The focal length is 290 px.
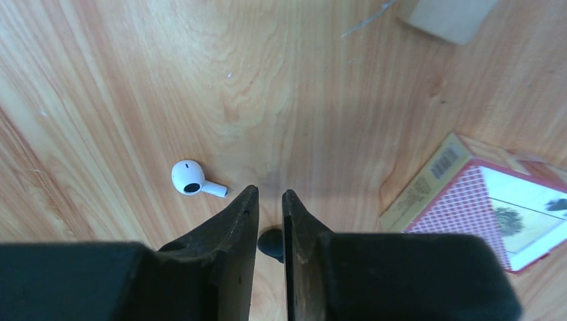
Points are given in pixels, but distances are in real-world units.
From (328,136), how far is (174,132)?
2.89 inches

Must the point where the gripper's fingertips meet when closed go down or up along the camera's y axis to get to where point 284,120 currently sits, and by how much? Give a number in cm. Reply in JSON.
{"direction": "up", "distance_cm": 3.6}

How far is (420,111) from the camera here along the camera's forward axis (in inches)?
5.11

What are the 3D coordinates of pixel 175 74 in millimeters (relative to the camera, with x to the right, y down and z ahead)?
(-44, -35, 119)

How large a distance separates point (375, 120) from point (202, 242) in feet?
0.309

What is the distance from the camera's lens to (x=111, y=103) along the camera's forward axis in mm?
127

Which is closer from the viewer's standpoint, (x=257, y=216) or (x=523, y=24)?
(x=523, y=24)

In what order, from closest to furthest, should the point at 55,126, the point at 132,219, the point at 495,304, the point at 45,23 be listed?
the point at 495,304, the point at 45,23, the point at 55,126, the point at 132,219

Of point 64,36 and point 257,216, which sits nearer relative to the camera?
point 64,36

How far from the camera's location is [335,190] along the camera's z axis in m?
0.160

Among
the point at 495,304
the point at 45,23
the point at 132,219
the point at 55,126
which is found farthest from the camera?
the point at 132,219

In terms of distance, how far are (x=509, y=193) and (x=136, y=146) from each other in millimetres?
180

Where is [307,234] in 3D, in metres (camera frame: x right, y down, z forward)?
(0.008, 0.022, 0.084)

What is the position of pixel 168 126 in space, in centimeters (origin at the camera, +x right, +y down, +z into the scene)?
(-5.3, -1.5, 13.4)

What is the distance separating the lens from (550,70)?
0.389ft

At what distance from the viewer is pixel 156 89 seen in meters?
0.123

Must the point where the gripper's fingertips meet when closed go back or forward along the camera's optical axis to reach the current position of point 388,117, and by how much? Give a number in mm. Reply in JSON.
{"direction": "back", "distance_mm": 18}

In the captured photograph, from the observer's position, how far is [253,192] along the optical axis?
144 mm

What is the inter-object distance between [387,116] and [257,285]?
161 mm

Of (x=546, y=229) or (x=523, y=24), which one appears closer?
(x=523, y=24)

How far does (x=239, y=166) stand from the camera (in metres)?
0.149

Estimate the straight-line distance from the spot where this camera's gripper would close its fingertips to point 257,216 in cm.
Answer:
1.4

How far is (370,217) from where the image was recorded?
0.569 feet

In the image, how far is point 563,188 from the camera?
0.132 meters

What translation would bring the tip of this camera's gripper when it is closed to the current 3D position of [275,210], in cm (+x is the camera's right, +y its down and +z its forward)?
(0.3, 1.3, 2.0)

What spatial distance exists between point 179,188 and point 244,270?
2.49 inches

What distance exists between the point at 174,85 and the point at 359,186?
0.350 feet
